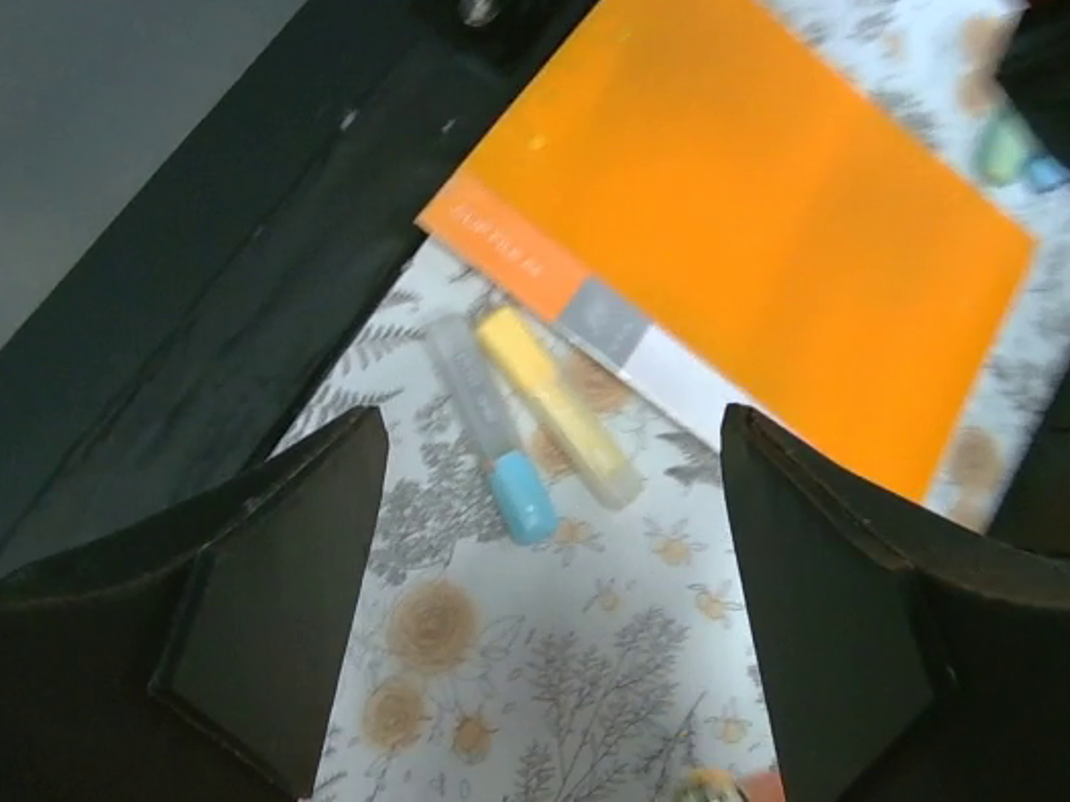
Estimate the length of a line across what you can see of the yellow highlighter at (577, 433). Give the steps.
Physical size ≈ 11.9 cm
Endpoints: (489, 315), (630, 502)
Apparent size = √((630 − 489)² + (502 − 315)²) = 234 px
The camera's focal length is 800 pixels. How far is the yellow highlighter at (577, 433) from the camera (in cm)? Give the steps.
Depth = focal length × physical size ÷ apparent size = 800 × 11.9 ÷ 234 = 40.7 cm
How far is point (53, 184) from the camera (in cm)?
37.2
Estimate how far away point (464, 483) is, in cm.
39.4
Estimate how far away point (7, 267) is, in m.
0.360
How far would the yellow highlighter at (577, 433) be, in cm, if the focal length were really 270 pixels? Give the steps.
Depth = focal length × physical size ÷ apparent size = 270 × 11.9 ÷ 234 = 13.7 cm
